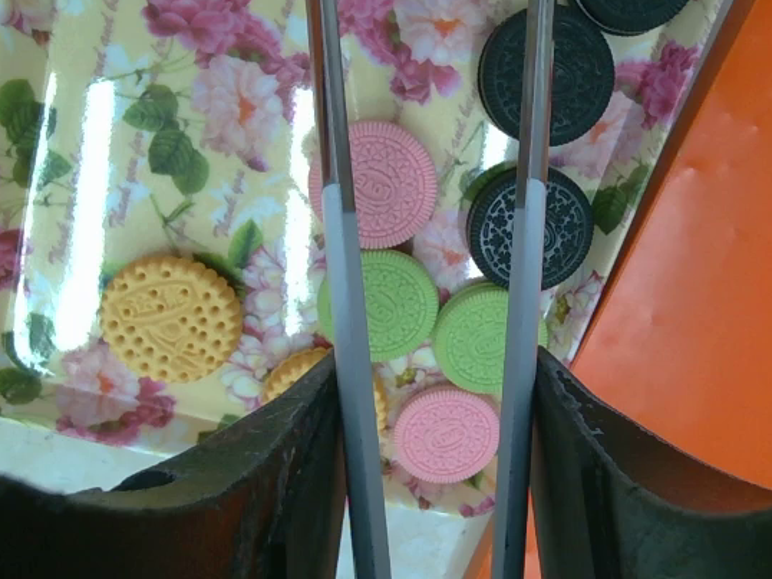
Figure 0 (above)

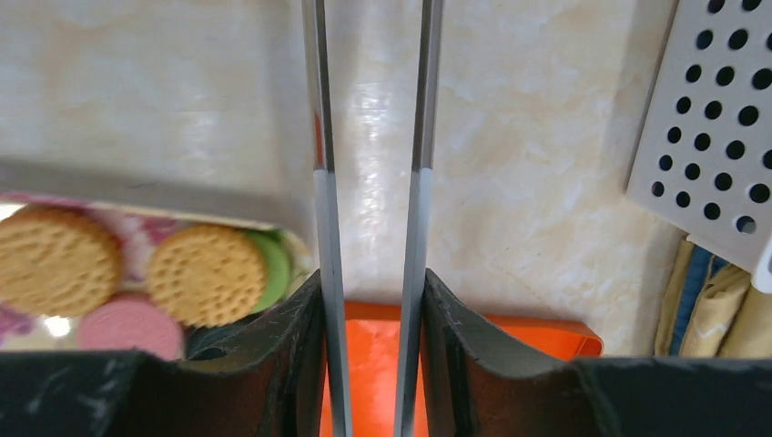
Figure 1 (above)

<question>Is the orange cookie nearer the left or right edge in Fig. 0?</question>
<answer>left</answer>
